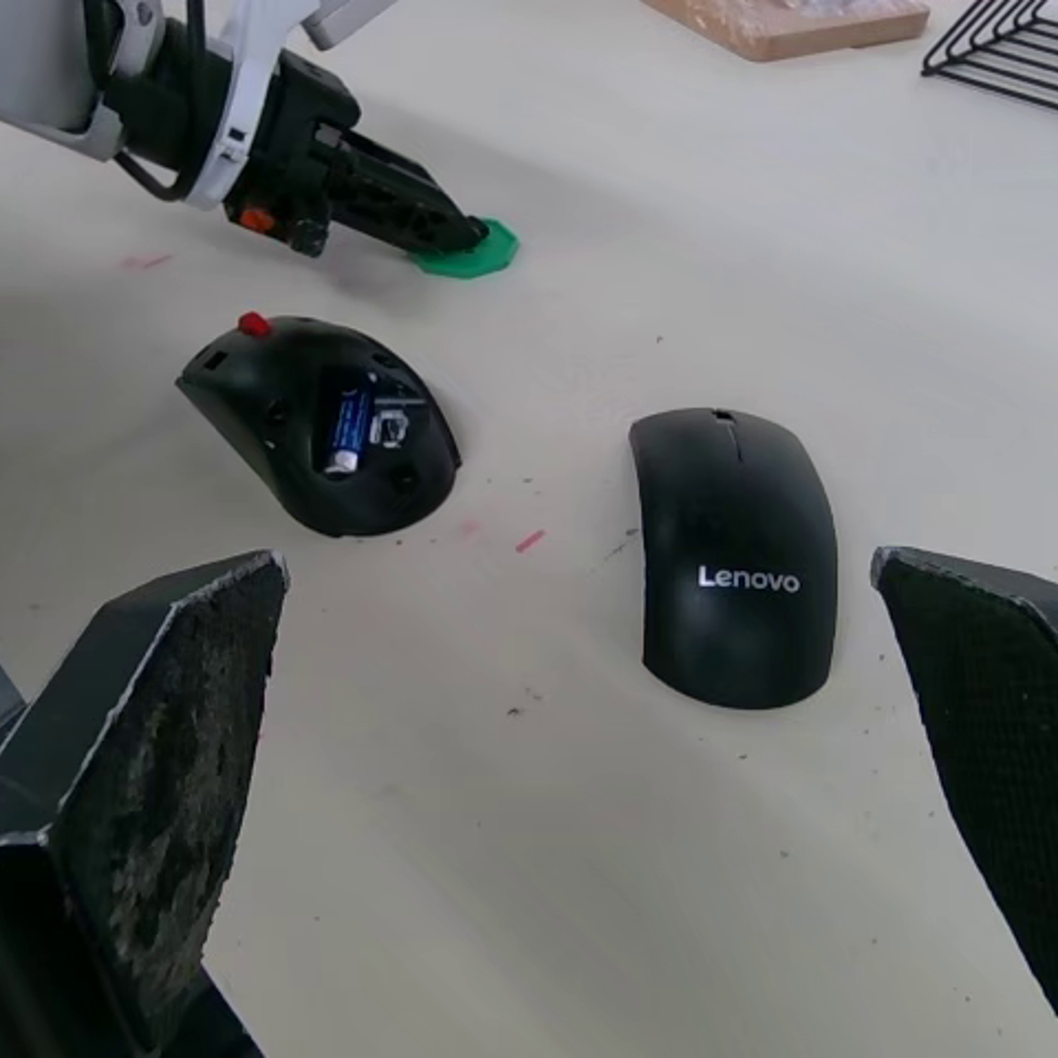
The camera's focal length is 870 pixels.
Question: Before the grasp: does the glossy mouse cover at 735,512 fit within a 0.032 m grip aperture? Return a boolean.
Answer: False

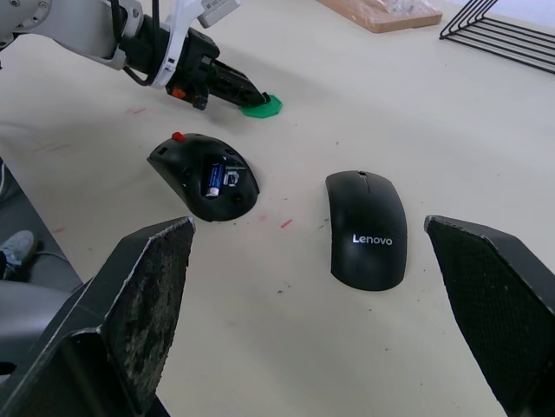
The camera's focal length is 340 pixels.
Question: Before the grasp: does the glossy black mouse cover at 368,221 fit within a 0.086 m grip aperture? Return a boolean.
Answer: True

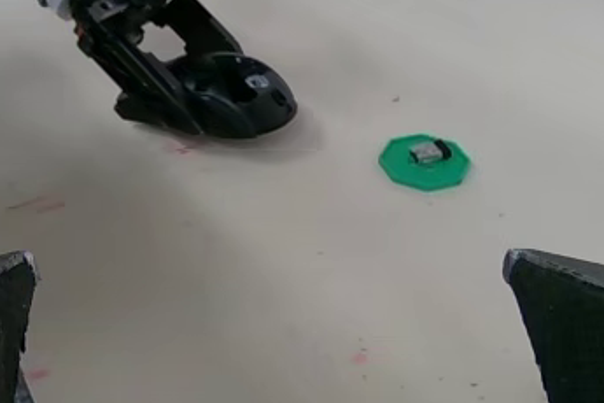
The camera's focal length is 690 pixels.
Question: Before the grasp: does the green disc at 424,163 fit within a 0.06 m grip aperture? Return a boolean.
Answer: True

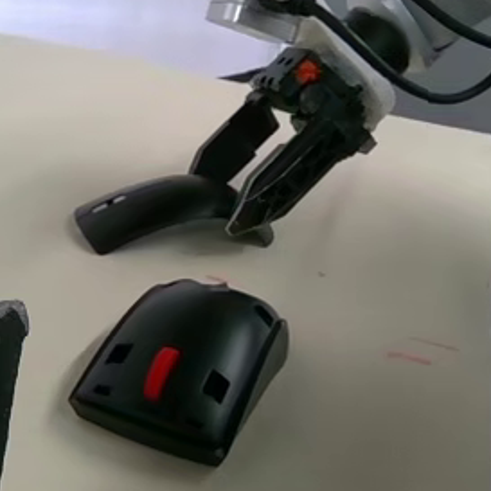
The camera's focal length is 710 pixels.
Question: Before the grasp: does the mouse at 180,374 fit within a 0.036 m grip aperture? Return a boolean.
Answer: False

